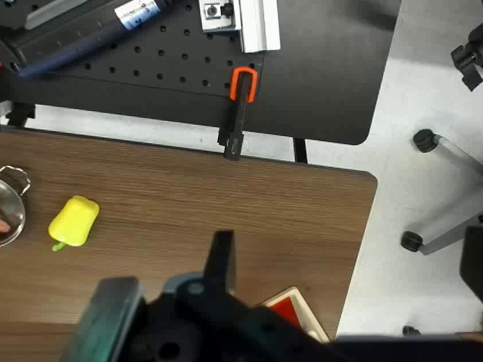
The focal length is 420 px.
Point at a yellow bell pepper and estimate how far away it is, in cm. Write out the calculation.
Location: (70, 227)
Edge pixels: (55, 218), (88, 233)
Size in pixels = sqrt((88 - 55)^2 + (233 - 218)^2) = 36 px
Physical size: about 4.2 cm
Depth = focal length * physical size / size in pixels = 420 * 4.2 / 36 = 49.0 cm
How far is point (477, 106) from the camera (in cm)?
140.1
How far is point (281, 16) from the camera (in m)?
0.487
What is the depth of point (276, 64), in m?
0.506
